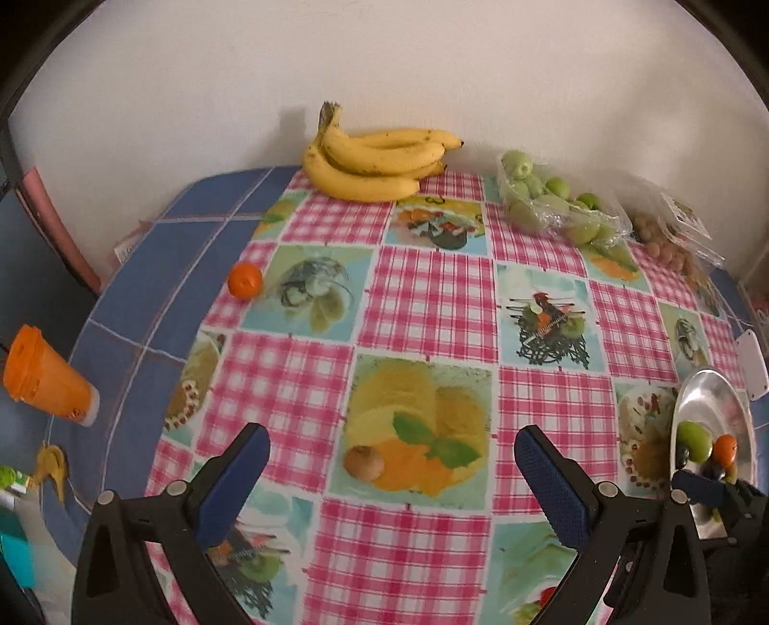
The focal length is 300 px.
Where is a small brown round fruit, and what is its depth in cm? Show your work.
Pixel: (365, 463)
Edges: (343, 464), (384, 464)
Size in pixels = 384 - 343 = 41 px
True size ≈ 2.7 cm
Depth = focal length * true size / size in pixels = 300 * 2.7 / 41 = 19.8 cm
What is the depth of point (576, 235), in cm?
30.4
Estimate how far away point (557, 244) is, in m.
0.315
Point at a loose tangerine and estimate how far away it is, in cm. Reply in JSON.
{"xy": [245, 281], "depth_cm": 25.8}
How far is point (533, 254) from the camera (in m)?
0.301
